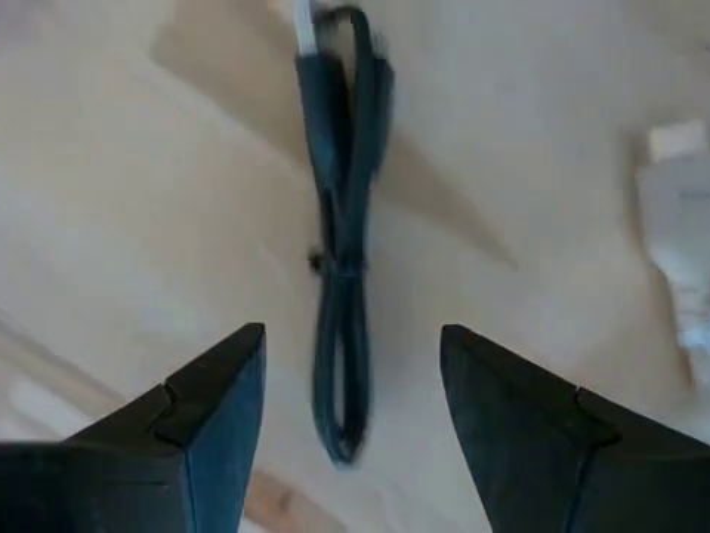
Say how far point (80, 313) is from point (670, 280). Give it in meters.
Close to 0.167 m.
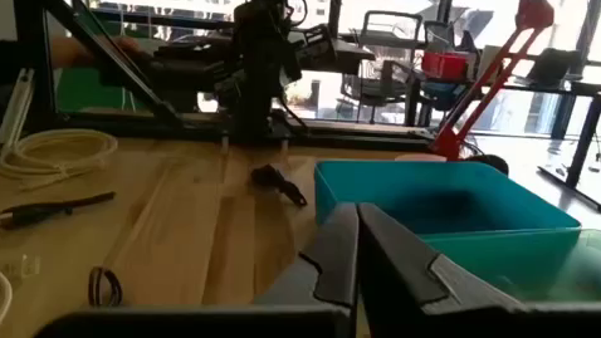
Say how far point (229, 278) is from point (376, 163). Give it in meters.
Close to 0.244 m.
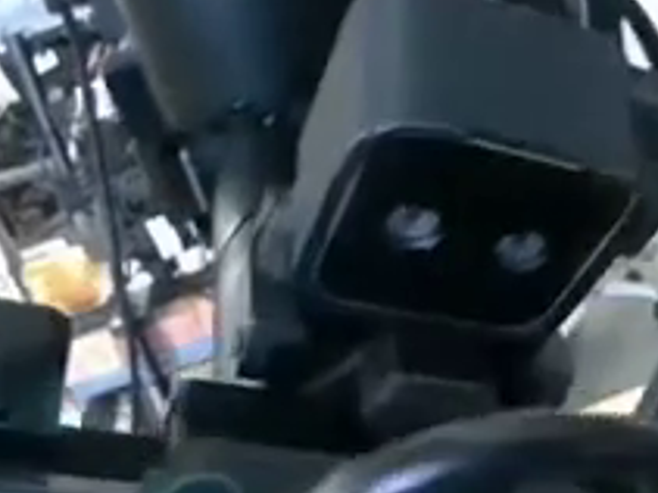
Say how far point (341, 135) is from point (54, 375). Give it in meters.
Close to 0.058 m.
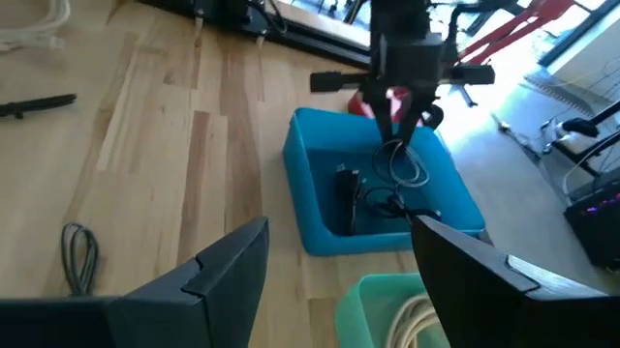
Say how far point (444, 206) is from the bin at pixel (407, 166). Give it in meters.
Close to 0.093 m.
